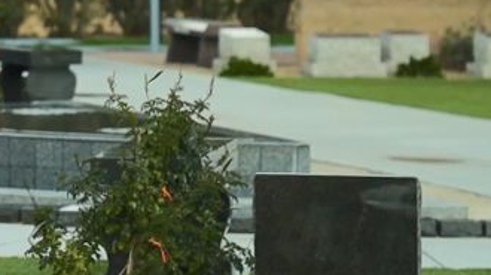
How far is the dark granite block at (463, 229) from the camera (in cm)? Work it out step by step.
Endpoints: (437, 228), (484, 228)
Real size ≈ 27.6 cm
Apparent size = 484 − 437 = 47 px
Focal length ≈ 2050 px
Distance from the camera = focal length × real size ÷ apparent size = 2050 × 27.6 ÷ 47 = 1203.8 cm
